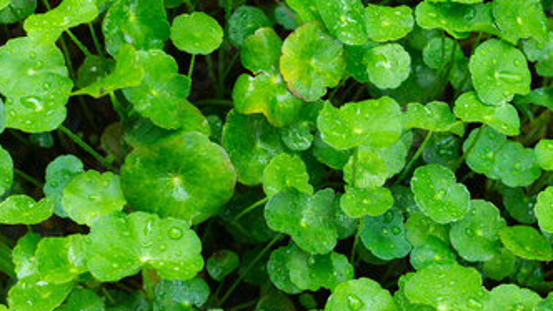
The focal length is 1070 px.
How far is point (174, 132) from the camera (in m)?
0.301
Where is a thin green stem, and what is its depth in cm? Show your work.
Position in the image: (85, 147)
Edges: (59, 127), (114, 170)
Apparent span = √((114 - 59)² + (170 - 127)²) = 70 px
Physical span ≈ 2.0 cm
Depth = focal length · physical span / apparent span = 1070 · 2.0 / 70 = 30.6 cm
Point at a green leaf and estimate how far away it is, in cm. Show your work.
Position in the image: (142, 246)
Edges: (90, 245), (200, 248)
Apparent span = √((200 - 90)² + (248 - 245)²) = 110 px
Physical span ≈ 2.9 cm
Depth = focal length · physical span / apparent span = 1070 · 2.9 / 110 = 28.2 cm
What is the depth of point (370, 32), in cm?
30.9
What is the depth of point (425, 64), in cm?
33.3
